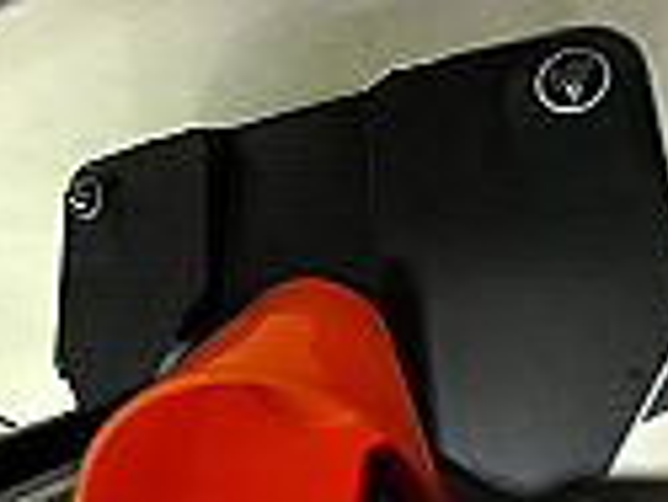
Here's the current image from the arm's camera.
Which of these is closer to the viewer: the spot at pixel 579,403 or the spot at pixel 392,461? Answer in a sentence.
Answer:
It's the spot at pixel 392,461.
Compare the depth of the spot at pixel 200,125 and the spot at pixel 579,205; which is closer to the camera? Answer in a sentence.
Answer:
Pretty sure it's the spot at pixel 579,205.
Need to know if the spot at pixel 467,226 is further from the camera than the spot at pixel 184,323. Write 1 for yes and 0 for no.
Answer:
0
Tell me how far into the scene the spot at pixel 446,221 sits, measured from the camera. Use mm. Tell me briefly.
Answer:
Depth: 413 mm.
